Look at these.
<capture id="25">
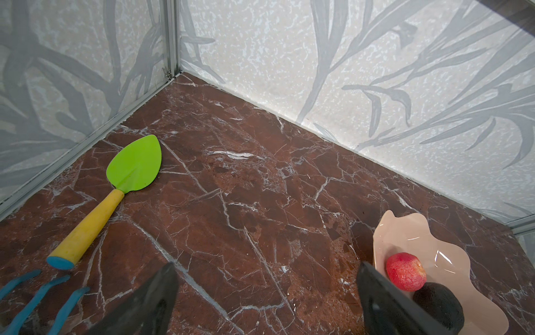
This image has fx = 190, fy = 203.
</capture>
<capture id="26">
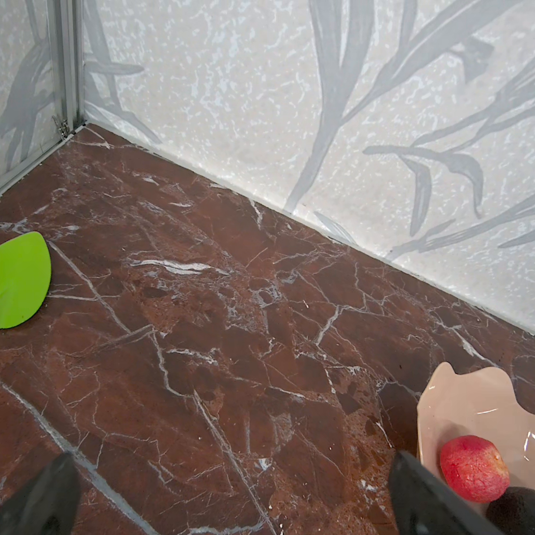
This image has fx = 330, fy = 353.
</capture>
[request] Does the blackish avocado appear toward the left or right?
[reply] right
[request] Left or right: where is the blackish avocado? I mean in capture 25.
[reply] right
